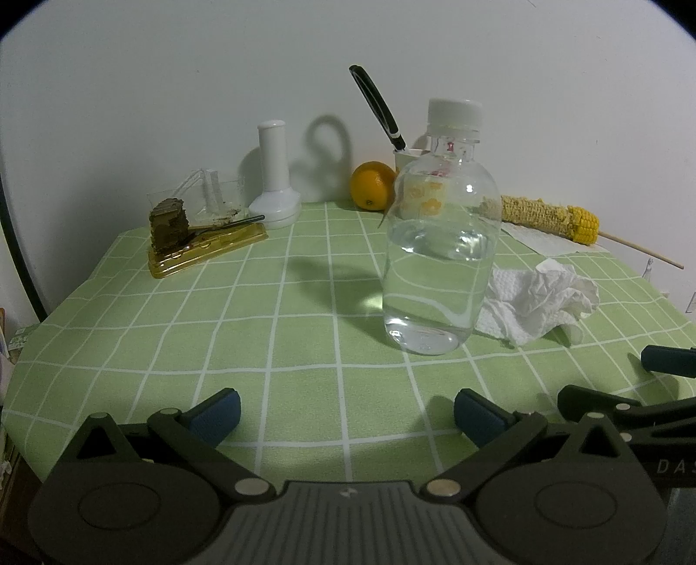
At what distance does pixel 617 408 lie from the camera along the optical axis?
7.8cm

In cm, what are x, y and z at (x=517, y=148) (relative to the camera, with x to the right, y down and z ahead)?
(24.9, -24.5, 38.3)

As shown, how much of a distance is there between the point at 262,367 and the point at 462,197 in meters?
0.13

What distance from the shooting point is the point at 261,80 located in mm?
313

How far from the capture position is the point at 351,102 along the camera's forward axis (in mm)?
342

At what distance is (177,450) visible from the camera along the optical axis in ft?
0.23

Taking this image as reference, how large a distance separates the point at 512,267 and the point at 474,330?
0.391ft

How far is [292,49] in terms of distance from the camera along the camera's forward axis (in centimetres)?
29.3

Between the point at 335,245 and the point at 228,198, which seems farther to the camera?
the point at 228,198

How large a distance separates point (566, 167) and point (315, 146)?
0.40m

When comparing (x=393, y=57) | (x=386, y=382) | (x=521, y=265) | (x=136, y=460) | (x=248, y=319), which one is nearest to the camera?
(x=136, y=460)

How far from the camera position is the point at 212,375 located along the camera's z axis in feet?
0.54

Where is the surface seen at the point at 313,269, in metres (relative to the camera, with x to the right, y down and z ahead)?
(-0.028, -0.037, 0.263)

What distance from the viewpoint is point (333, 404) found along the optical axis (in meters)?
0.15

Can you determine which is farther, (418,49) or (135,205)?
(135,205)

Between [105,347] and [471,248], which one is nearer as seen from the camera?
[471,248]

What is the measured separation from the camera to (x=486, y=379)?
0.17 m

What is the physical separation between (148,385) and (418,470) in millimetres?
149

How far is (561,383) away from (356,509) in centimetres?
16.3

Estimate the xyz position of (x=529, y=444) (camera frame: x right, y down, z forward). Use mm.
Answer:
(49, 35, 72)

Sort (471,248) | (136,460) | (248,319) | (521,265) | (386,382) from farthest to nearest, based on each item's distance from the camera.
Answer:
(521,265)
(248,319)
(386,382)
(471,248)
(136,460)

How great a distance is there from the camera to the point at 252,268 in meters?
0.26

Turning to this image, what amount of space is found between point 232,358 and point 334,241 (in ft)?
0.57
